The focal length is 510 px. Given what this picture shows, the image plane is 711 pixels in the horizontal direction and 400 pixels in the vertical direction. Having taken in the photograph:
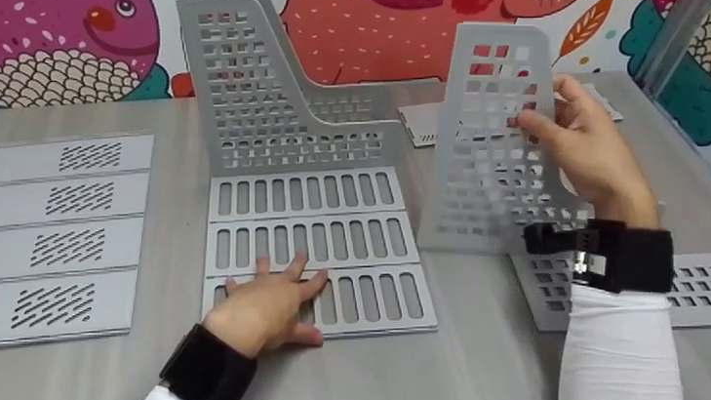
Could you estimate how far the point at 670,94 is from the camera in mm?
913

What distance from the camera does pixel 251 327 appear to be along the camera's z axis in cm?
44.0

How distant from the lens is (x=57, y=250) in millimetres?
594

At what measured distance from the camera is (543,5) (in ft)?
2.581

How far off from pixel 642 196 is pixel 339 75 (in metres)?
0.493

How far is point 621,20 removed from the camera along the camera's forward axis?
2.751 feet

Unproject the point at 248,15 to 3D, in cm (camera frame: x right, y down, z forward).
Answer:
(-11.2, -19.2, 51.0)

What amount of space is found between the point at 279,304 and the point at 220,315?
0.059m

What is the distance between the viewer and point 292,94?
600 millimetres

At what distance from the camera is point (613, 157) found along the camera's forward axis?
1.544 ft

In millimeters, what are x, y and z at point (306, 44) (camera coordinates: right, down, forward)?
(-76, -240, 769)

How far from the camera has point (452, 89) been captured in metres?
0.510

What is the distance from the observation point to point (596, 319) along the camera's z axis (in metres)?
0.464

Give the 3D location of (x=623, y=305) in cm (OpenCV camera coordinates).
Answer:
(21.7, 8.5, 45.6)
